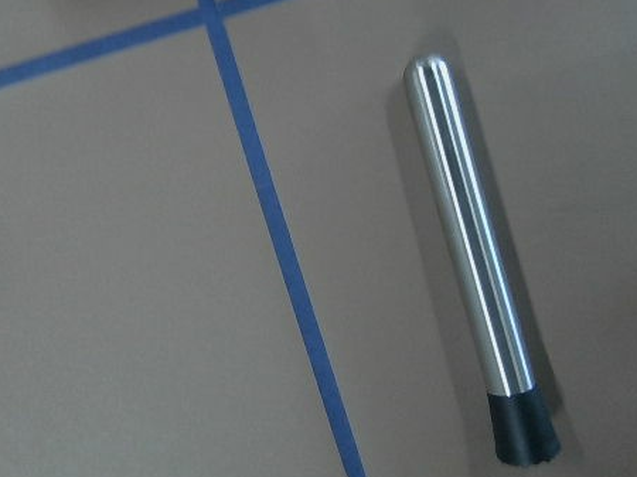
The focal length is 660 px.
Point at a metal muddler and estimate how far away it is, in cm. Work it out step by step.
Pixel: (525, 439)
Edges: (416, 58), (532, 464)
Span in the image = √((532 − 416)² + (464 − 58)²) = 422 px
Real span ≈ 21.8 cm
Depth = focal length × real span ÷ span in the image = 660 × 21.8 ÷ 422 = 34.1 cm
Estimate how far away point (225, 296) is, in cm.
35.5
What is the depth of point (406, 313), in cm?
35.6
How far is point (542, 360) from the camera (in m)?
0.355
